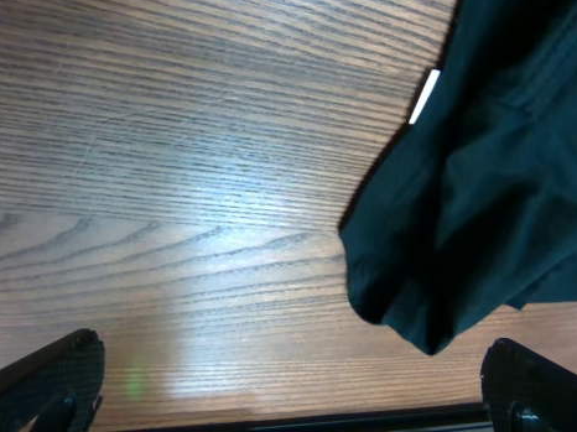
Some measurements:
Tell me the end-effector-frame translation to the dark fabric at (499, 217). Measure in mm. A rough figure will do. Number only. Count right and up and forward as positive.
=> +113, -29, +128
